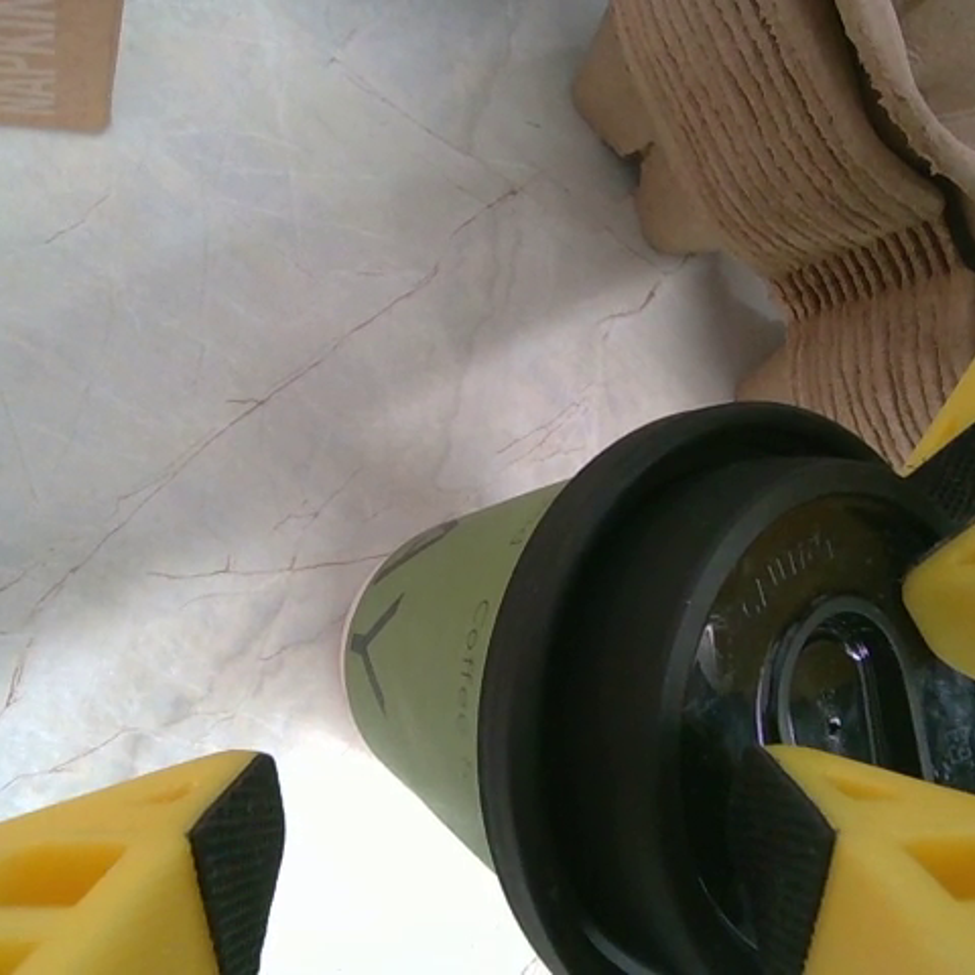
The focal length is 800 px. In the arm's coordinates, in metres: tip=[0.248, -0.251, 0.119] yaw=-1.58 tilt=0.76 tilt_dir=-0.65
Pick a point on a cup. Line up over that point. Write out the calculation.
Cup: pixel (614, 671)
Where the gripper would land: (507, 792)
Offset right in the picture ≈ 0.009 m
Offset up in the picture ≈ 0.015 m
Picture right, in the arm's axes = (cos(yaw), sin(yaw)) = (cos(-1.58), sin(-1.58)) = (-0.009, -1.000)
Picture up, in the arm's axes = (-sin(yaw), cos(yaw)) = (1.000, -0.009)
Move = offset right × picture right + offset up × picture up = 0.009 × (-0.009, -1.000) + 0.015 × (1.000, -0.009) = (0.015, -0.009) m
New position = tip + move = (0.248, -0.251) + (0.015, -0.009) = (0.263, -0.260) m
Distance to move = √(0.015² + (-0.009)²) = 0.017 m
Lined up already (within 0.02 m)? 0.017 < 0.02, so yes
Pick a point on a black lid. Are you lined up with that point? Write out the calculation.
Black lid: pixel (675, 673)
Where the gripper would land: (507, 792)
Offset right in the picture ≈ 0.012 m
Offset up in the picture ≈ 0.015 m
Picture right, in the arm's axes = (cos(yaw), sin(yaw)) = (cos(-1.58), sin(-1.58)) = (-0.009, -1.000)
Picture up, in the arm's axes = (-sin(yaw), cos(yaw)) = (1.000, -0.009)
Move = offset right × picture right + offset up × picture up = 0.012 × (-0.009, -1.000) + 0.015 × (1.000, -0.009) = (0.015, -0.012) m
New position = tip + move = (0.248, -0.251) + (0.015, -0.012) = (0.263, -0.263) m
Distance to move = √(0.015² + (-0.012)²) = 0.019 m
Lined up (within 0.02 m)? 0.019 < 0.02, so yes
